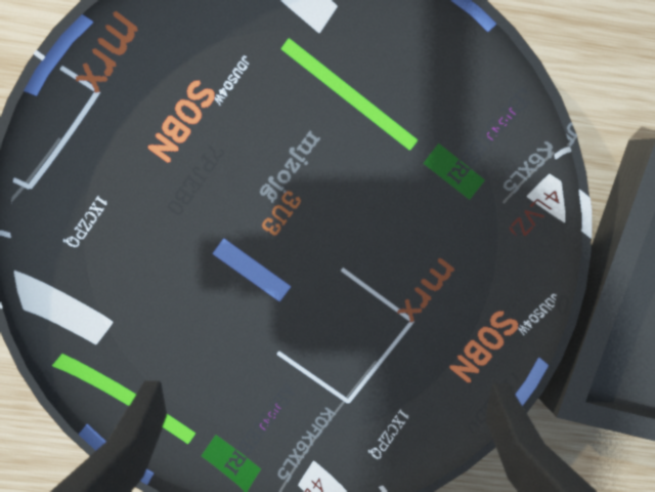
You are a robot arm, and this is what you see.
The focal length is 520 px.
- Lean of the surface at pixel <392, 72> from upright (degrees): 90°
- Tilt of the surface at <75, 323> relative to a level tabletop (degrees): 20°
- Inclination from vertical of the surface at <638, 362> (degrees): 90°
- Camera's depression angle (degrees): 80°
